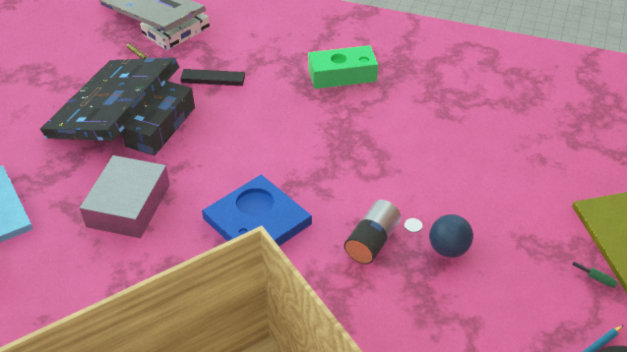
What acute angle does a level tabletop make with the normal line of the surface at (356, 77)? 0 degrees.
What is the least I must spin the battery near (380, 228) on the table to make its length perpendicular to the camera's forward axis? 60 degrees.
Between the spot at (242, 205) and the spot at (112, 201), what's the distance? 0.131 meters.
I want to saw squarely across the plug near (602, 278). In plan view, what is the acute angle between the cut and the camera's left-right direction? 52 degrees.
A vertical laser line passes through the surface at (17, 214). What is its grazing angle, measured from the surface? 90 degrees.
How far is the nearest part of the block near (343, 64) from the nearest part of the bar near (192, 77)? 0.080 meters.
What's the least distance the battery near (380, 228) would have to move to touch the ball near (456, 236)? 0.033 meters.
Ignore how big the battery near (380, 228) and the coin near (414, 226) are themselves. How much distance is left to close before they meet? 0.009 meters.
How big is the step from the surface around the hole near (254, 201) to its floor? 0.006 meters.
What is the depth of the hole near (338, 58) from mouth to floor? 0.008 meters.
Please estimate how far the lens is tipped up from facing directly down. 45 degrees.
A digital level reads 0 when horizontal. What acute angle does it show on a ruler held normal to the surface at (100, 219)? 0 degrees.
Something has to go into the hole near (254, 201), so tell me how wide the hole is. 0.040 meters.
